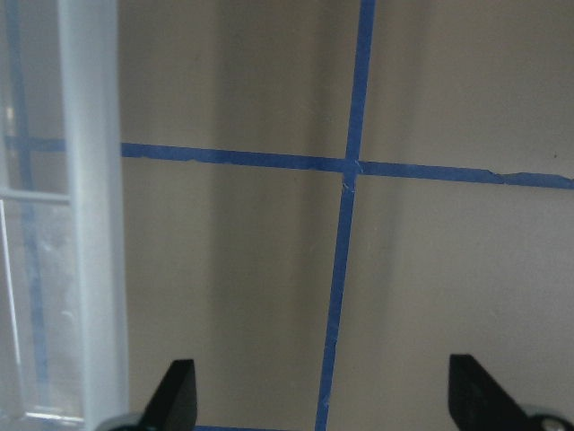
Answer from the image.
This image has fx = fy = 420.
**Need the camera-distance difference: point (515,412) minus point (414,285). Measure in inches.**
-8.8

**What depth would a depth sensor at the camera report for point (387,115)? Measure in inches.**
11.8

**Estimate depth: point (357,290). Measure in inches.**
13.1

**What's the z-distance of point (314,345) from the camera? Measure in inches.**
13.6

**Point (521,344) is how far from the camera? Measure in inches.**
13.6

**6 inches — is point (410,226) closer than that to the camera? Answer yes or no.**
No

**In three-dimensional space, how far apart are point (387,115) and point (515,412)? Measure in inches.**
8.9

